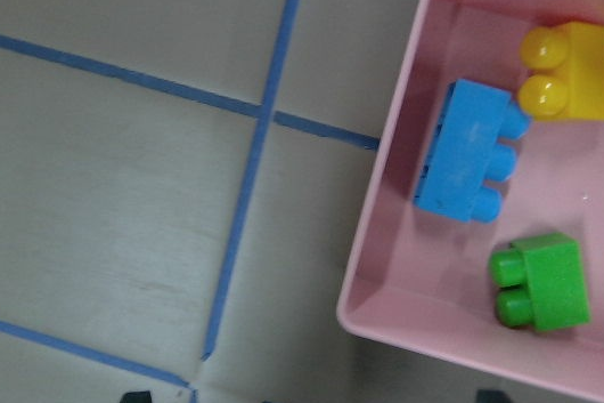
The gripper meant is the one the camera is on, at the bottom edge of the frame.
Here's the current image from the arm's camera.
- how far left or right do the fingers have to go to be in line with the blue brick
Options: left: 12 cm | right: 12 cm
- right: 12 cm
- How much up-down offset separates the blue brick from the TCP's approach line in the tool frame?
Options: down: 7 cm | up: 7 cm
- up: 7 cm
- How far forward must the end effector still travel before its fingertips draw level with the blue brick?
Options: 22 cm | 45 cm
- 22 cm
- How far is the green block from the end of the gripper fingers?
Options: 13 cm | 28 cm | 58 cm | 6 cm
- 28 cm
